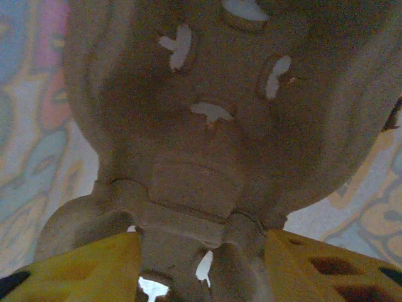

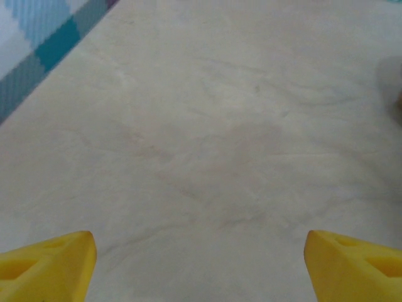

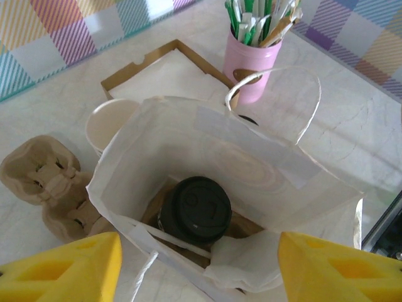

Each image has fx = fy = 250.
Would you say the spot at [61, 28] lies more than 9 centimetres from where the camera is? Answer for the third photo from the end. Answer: yes
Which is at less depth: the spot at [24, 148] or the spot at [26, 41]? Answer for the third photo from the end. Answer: It looks like the spot at [26, 41] is nearer.
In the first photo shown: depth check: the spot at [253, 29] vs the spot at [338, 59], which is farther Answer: The spot at [253, 29] is further.
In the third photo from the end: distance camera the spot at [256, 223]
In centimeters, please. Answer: It's roughly 9.7 centimetres from the lens.
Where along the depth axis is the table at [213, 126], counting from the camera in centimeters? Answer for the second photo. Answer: Depth: 23.7 centimetres.
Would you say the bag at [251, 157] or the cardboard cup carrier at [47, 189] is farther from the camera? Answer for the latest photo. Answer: the cardboard cup carrier
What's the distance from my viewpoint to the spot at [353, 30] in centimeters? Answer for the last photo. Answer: It's roughly 64.6 centimetres from the lens.
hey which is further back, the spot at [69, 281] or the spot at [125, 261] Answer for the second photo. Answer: It's the spot at [125, 261].
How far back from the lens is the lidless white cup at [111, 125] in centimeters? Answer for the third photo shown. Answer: That's 35.6 centimetres.
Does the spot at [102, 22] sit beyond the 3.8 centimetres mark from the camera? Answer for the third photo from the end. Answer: yes
